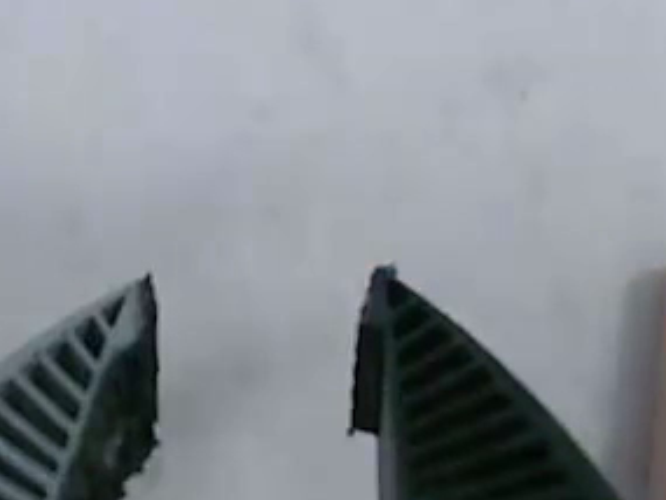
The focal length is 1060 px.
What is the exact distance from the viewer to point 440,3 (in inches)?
5.93

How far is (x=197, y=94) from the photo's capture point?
0.145 m

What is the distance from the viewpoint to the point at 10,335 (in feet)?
0.458

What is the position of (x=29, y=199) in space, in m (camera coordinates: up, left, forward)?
(0.006, 0.041, 0.141)

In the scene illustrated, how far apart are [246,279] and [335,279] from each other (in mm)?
12

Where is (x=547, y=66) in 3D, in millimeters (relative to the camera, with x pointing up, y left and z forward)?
(26, -30, 152)

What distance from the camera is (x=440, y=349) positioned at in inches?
4.75

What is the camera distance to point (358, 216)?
0.147 metres

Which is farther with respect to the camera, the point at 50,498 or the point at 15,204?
the point at 15,204

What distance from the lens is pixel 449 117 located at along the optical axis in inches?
5.88

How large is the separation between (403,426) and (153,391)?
3.3 cm

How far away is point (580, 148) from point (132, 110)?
0.203 feet

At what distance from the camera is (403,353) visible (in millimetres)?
120

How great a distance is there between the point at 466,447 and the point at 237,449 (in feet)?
0.144

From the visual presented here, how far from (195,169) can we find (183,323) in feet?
0.068

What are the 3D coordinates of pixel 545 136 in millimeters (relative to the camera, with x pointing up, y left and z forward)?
(16, -29, 151)

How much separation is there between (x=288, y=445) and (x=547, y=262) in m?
0.042

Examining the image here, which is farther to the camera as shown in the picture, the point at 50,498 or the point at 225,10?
the point at 225,10

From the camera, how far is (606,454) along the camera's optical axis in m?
0.149

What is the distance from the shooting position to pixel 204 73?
14.5 centimetres
